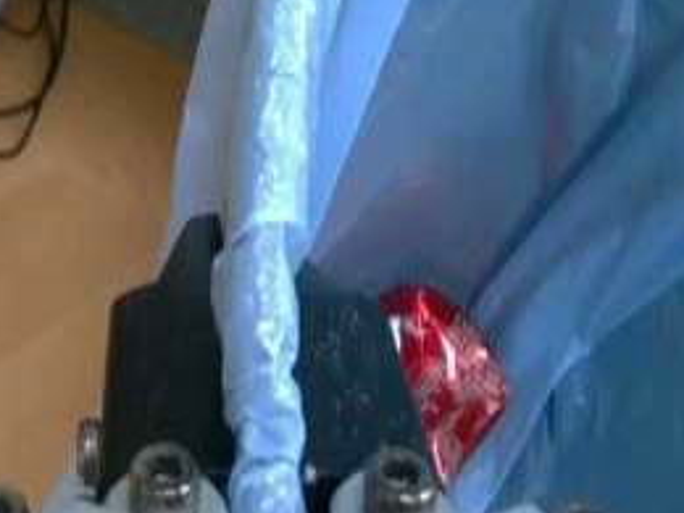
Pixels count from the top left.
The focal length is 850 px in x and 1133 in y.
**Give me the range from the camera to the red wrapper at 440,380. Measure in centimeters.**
Maybe 28.0 cm.

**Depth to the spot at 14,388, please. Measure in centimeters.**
I'd estimate 88.8 cm.

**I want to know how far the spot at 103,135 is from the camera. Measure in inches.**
42.4 in from the camera.

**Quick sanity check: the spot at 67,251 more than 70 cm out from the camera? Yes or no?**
Yes.

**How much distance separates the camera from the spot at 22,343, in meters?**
Maybe 0.910 m.

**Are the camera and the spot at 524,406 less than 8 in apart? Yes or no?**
No.

